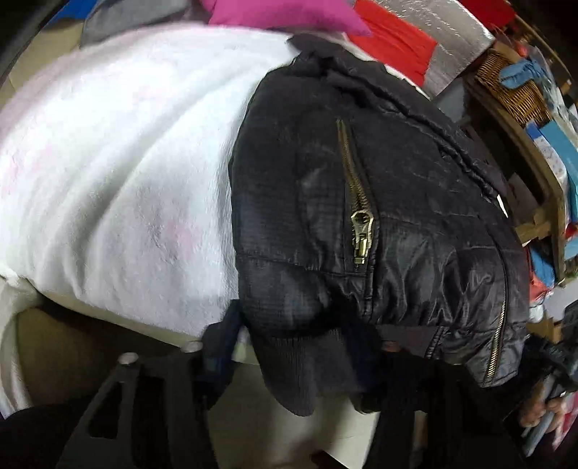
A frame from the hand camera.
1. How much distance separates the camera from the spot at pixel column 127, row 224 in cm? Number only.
11.6
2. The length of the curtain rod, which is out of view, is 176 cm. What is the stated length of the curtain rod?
176 cm
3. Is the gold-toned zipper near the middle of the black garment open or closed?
The zipper appears to be closed.
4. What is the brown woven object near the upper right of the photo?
A wicker basket
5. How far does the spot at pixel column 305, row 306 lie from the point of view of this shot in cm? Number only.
11.0
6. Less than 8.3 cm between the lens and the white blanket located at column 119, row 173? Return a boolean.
false
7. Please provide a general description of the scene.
A black jacket with metal zippers lies over a piece of furniture beside a large white cloth. Pink and red fabric items are visible behind it, and assorted colourful items are cluttered along the right side. Dark gripper parts appear along the bottom of the view.
